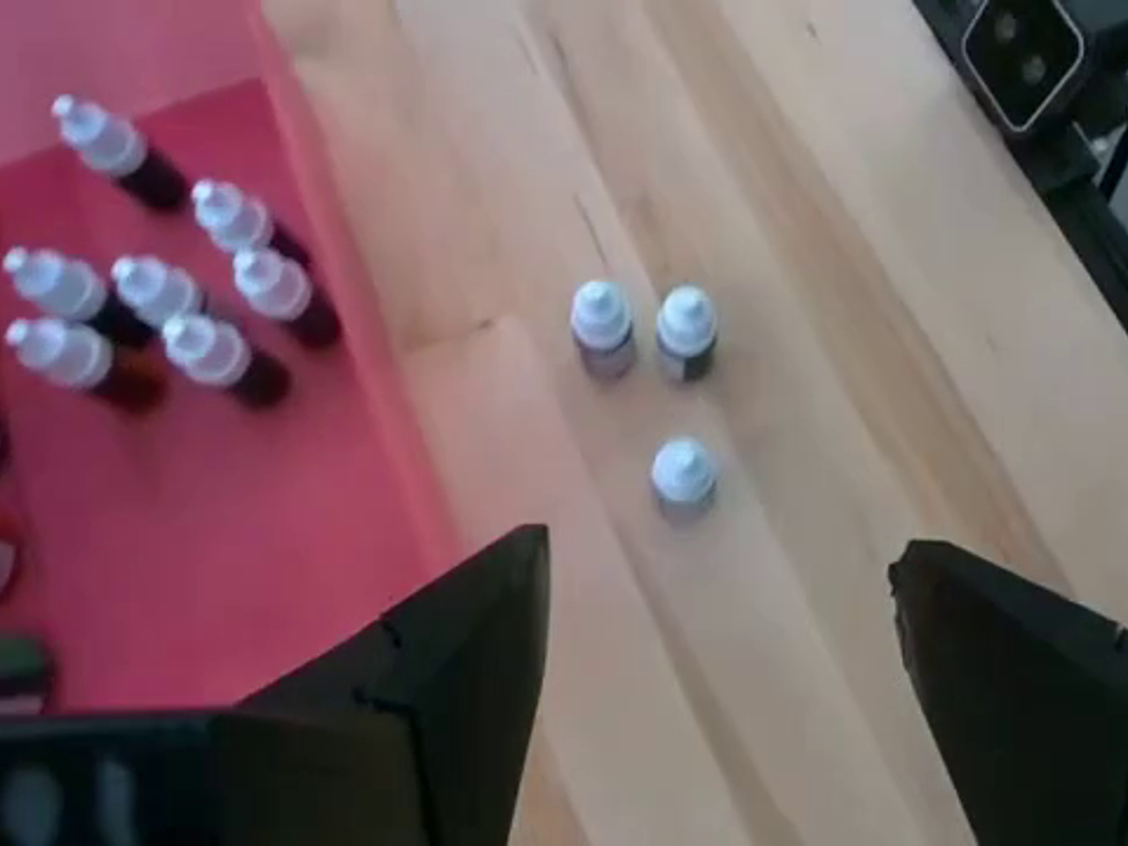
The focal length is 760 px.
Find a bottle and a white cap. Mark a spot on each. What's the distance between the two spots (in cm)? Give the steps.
Bottle: pixel (116, 151), depth ≈ 24.6 cm
White cap: pixel (62, 351), depth ≈ 22.0 cm
Gap in the image plane ≈ 6.8 cm
Depth gap = 24.6 - 22.0 = 2.6 cm
Total distance = sqrt(gap in the image plane^2 + depth gap^2) = sqrt(6.8^2 + 2.6^2) = 7.3 cm
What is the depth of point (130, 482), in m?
0.248
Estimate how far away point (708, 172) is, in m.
0.282
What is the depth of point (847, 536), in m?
0.249
